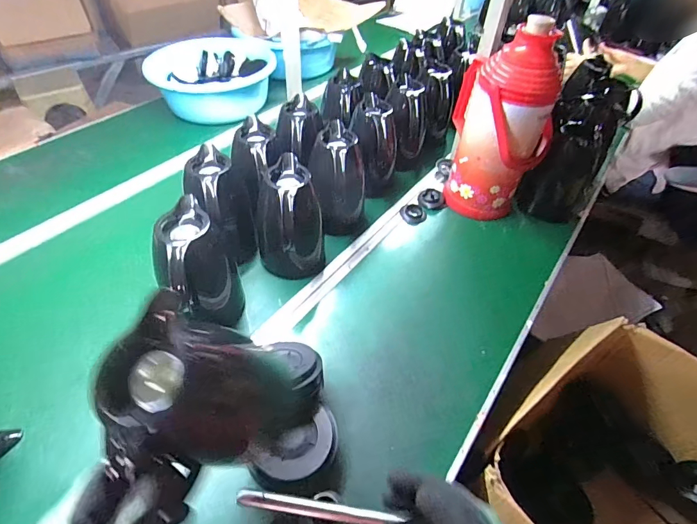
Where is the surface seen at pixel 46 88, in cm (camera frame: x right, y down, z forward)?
(-141.3, -80.9, 185.8)

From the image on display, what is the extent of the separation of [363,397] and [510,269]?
18.01 inches

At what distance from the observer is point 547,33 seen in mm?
682

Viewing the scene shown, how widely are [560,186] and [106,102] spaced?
222.4cm

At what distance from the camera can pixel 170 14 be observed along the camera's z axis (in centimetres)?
221.1

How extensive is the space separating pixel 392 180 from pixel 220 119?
574mm

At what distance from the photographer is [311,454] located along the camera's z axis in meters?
0.51

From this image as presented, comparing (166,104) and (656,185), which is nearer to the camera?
(166,104)

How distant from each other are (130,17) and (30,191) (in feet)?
5.74

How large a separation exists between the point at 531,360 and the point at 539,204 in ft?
1.48

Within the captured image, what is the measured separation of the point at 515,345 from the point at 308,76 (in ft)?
3.38

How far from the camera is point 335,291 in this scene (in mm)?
752

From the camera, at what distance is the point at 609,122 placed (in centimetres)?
92.2

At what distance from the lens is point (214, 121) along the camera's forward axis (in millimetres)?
1168

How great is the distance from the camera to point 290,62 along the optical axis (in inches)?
46.04

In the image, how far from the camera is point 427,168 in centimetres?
101.9

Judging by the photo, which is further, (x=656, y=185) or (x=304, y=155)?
(x=656, y=185)

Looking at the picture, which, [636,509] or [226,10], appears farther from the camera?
[226,10]

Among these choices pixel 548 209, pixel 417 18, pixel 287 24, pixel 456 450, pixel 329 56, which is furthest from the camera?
pixel 417 18

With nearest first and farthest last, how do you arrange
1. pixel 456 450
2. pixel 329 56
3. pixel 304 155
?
pixel 456 450
pixel 304 155
pixel 329 56

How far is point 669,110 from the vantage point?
117.5 centimetres

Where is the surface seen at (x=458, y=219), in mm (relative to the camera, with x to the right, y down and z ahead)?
(257, -98, 936)

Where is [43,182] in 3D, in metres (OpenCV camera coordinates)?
(-0.700, -0.184, 0.916)
